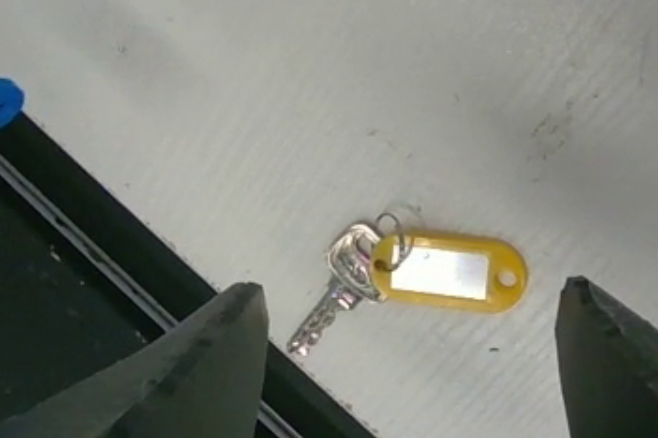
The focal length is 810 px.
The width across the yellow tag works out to 0.02 m.
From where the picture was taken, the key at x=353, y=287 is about 0.26 m away.
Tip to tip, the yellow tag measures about 0.05 m.
